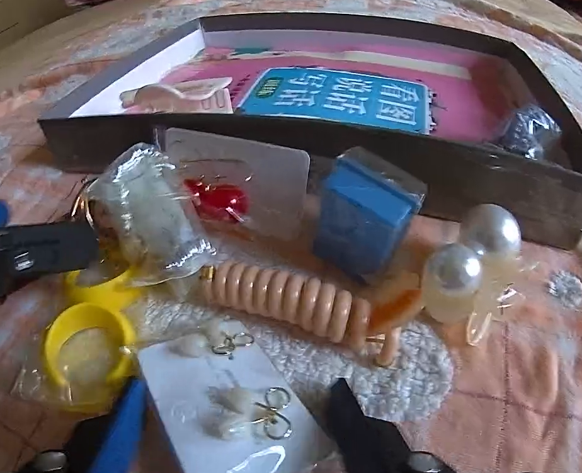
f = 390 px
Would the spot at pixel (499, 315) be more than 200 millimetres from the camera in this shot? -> No.
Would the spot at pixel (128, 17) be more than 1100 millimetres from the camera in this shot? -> No.
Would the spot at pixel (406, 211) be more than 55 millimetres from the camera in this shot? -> Yes.
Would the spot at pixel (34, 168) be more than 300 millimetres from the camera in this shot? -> No.
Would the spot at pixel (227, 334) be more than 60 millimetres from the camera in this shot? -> Yes.
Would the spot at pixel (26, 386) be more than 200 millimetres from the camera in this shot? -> No.
